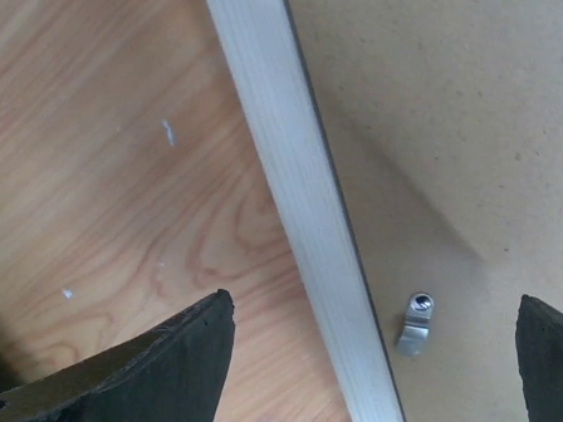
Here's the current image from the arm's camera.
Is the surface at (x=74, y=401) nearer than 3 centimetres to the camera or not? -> no
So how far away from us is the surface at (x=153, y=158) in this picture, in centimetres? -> Depth: 16.3 centimetres.
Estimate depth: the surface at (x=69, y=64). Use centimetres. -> About 15.5 centimetres.
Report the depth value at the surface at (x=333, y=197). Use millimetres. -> Estimated at 155 millimetres.
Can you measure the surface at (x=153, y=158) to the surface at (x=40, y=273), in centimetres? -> Around 5.4 centimetres.
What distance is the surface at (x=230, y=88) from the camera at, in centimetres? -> About 15.3 centimetres from the camera.
